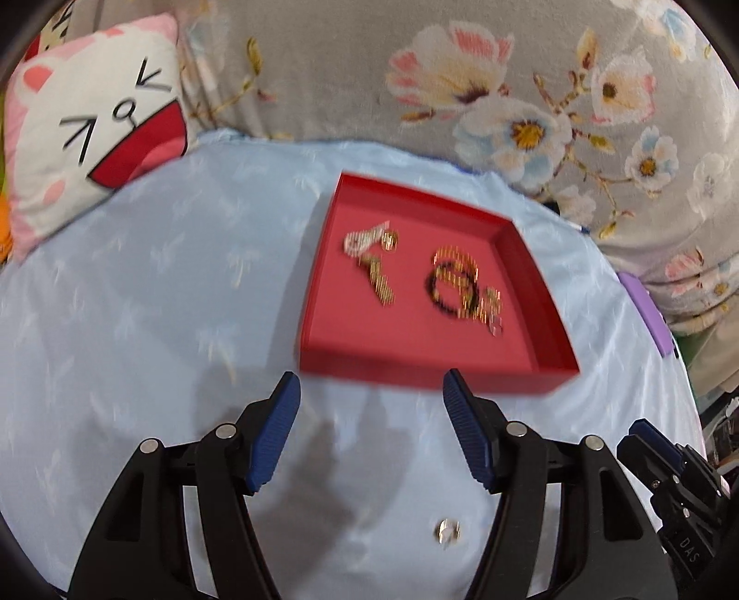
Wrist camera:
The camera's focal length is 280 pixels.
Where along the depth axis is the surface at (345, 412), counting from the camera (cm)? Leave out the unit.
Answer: 18.8
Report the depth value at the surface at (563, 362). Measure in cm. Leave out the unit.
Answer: 22.2
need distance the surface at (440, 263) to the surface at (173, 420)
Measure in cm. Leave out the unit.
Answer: 28.9
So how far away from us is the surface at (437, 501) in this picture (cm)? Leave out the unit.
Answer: 15.5
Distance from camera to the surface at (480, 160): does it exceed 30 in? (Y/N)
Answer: N.
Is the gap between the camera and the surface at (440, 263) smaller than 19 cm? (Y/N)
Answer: N.
